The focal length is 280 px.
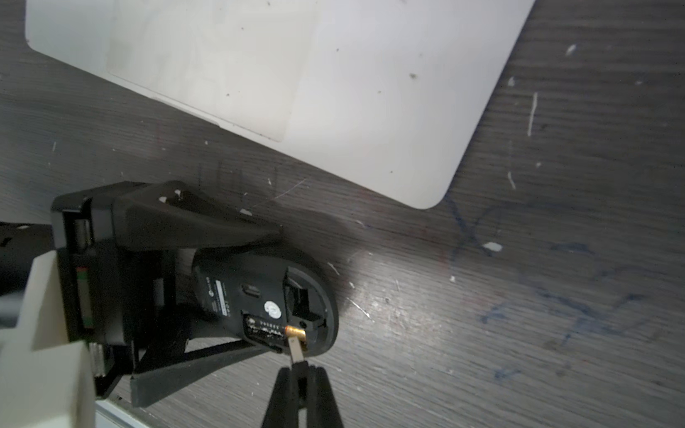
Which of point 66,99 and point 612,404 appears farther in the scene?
point 66,99

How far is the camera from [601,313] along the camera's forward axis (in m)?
0.139

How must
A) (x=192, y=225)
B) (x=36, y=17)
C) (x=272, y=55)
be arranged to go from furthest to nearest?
(x=36, y=17), (x=272, y=55), (x=192, y=225)

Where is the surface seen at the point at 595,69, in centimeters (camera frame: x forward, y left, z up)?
(12.7, -9.9, 5.3)

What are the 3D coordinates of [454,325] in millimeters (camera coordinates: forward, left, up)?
(153, -57, -55)

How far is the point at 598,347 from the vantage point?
0.464ft

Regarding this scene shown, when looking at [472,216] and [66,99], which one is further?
[66,99]

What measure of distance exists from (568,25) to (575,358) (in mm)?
135

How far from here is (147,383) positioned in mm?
129

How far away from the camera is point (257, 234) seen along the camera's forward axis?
0.143m

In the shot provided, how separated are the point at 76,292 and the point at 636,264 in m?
0.248

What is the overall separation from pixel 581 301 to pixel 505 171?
65 mm

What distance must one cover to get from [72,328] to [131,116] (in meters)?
0.132

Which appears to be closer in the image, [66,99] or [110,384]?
[110,384]

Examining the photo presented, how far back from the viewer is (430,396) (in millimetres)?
162

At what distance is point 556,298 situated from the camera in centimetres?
14.2

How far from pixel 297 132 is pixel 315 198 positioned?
35 millimetres

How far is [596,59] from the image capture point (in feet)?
0.413

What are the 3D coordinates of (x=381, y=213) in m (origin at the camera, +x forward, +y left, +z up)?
(0.153, -0.019, 0.000)

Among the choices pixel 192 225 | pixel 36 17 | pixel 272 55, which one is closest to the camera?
pixel 192 225

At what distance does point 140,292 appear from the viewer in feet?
0.436

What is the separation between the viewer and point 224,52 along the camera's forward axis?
0.499ft

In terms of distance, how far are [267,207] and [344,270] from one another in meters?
0.058
